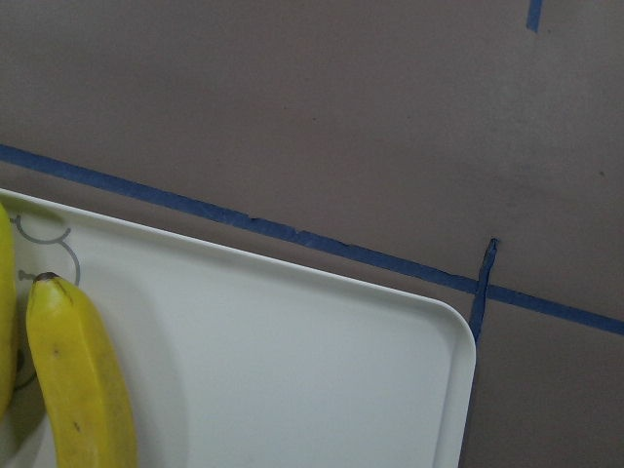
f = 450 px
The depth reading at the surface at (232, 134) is 11.7 inches.
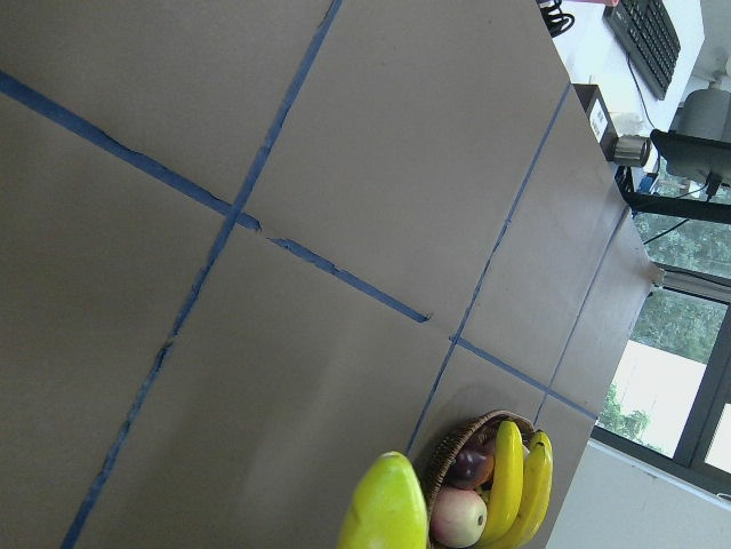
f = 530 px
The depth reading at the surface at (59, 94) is 12.0 inches.
